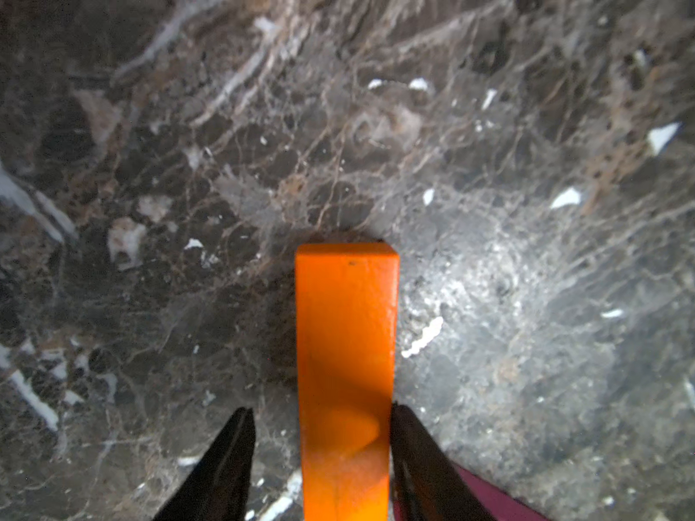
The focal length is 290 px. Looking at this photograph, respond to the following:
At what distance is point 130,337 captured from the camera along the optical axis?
9.6 cm

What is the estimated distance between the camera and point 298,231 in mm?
91

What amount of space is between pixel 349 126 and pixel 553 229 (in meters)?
0.069

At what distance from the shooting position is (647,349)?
0.109 metres

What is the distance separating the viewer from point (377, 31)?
0.079 metres

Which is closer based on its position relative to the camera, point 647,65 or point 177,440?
point 647,65

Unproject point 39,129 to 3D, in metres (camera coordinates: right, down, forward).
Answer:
(-0.093, -0.037, 0.078)

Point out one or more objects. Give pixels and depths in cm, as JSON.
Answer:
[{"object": "loose orange block", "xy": [343, 361], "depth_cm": 8.6}]

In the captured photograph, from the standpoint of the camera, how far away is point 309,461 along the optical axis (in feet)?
0.308

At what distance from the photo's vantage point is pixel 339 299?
0.269 feet

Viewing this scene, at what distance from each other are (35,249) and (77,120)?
0.141ft

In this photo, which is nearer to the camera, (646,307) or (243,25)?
(243,25)

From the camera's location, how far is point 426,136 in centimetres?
8.7

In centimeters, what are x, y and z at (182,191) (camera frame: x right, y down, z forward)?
(-5.2, -2.0, 8.6)

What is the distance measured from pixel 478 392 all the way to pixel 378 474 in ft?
0.143

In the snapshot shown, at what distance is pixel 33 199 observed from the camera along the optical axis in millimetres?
83

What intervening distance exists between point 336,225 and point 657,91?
95 millimetres
